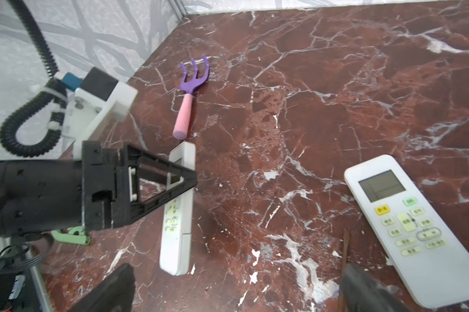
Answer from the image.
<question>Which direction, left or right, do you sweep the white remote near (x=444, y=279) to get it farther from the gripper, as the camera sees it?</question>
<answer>right</answer>
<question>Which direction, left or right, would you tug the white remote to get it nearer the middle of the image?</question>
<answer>left</answer>
